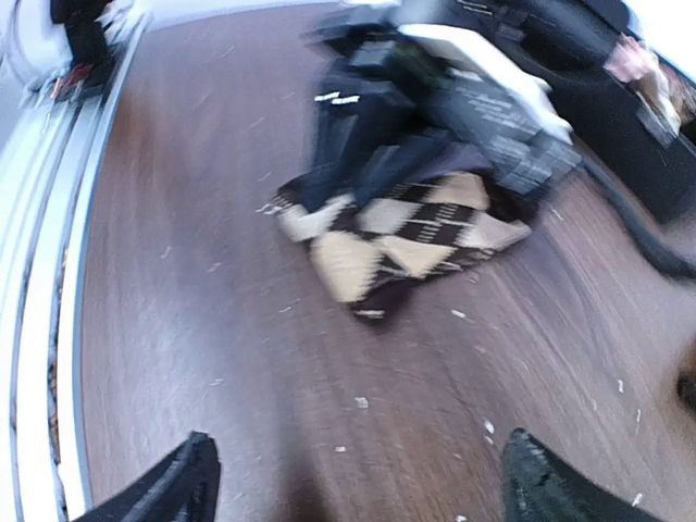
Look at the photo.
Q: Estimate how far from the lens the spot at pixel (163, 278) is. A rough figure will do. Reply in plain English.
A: Seen from the camera, the spot at pixel (163, 278) lies at a depth of 18 centimeters.
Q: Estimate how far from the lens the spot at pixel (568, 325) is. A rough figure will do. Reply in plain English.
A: Seen from the camera, the spot at pixel (568, 325) lies at a depth of 19 centimeters.
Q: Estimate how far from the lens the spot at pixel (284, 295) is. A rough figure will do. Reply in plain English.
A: Seen from the camera, the spot at pixel (284, 295) lies at a depth of 19 centimeters.
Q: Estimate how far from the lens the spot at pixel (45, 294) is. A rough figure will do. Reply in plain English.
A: Seen from the camera, the spot at pixel (45, 294) lies at a depth of 17 centimeters.
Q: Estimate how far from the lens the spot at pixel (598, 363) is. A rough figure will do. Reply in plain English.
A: Seen from the camera, the spot at pixel (598, 363) lies at a depth of 17 centimeters.
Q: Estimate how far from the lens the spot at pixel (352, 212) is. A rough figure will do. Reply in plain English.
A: Seen from the camera, the spot at pixel (352, 212) lies at a depth of 18 centimeters.
